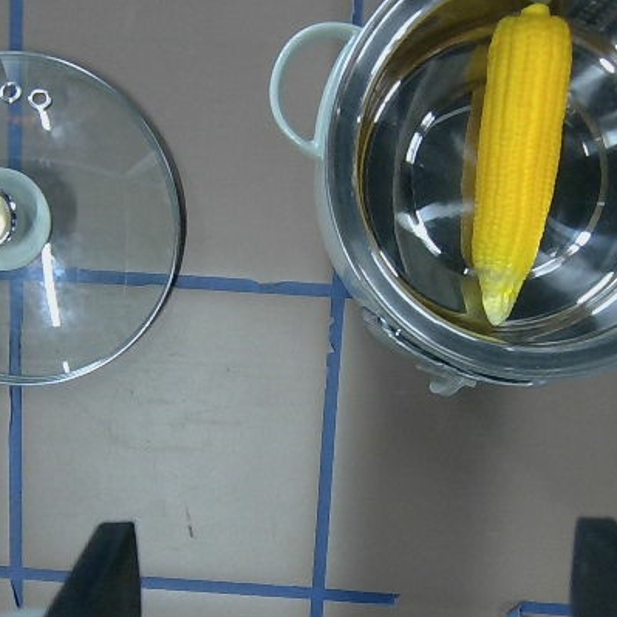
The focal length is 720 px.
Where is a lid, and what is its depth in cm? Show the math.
Pixel: (22, 218)
Edges: (21, 53), (21, 384)
Apparent span = 384 - 53 = 331 px
True span ≈ 23.8 cm
Depth = focal length * true span / apparent span = 720 * 23.8 / 331 = 51.8 cm
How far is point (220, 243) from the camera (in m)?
0.53
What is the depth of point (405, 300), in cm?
39.8
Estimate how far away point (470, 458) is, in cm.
54.3
